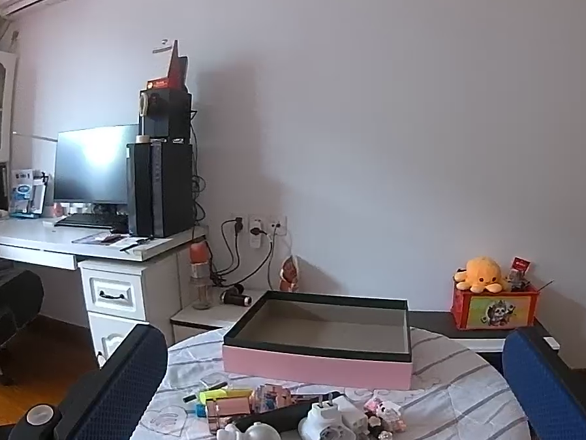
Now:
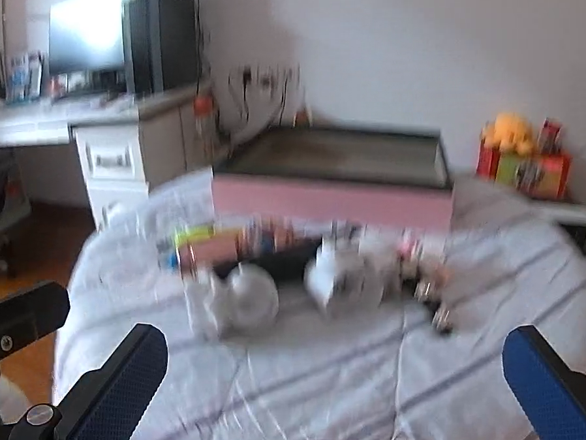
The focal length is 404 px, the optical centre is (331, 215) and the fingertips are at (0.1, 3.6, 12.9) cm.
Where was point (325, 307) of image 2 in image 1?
out of view
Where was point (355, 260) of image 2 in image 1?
[335, 417]
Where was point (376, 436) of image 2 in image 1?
out of view
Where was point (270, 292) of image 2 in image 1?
out of view
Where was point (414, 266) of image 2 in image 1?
[378, 418]
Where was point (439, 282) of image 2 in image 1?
[397, 430]
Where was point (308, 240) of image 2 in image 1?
[301, 400]
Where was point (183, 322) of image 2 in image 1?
out of view
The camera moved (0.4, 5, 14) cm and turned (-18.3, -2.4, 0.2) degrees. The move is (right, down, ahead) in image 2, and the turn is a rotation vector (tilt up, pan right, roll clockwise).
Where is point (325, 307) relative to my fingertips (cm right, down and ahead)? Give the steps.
Same point in image 1: out of view, so can't triangulate
Depth by eye ≈ 30.6 cm
Right of the camera = (x - centre x) * depth / focal length = (325 - 331) * 30.6 / 404 = -0.5 cm
Down from the camera = (y - centre y) * depth / focal length = (307 - 215) * 30.6 / 404 = 7.0 cm
Offset = (right, down, depth) - fingertips = (-0.5, 7.0, 30.6) - (0.1, 3.6, 12.9) = (-0.6, 3.4, 17.7) cm
Between the fingers? no
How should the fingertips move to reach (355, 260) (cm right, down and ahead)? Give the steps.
Same point in image 1: (335, 417)
Lens distortion: too large to triangulate
Depth by eye ≈ 30.9 cm
Right of the camera = (x - centre x) * depth / focal length = (355 - 331) * 30.9 / 404 = 1.8 cm
Down from the camera = (y - centre y) * depth / focal length = (260 - 215) * 30.9 / 404 = 3.4 cm
Offset = (right, down, depth) - fingertips = (1.8, 3.4, 30.9) - (0.1, 3.6, 12.9) = (1.7, -0.2, 18.0) cm
Between the fingers? no
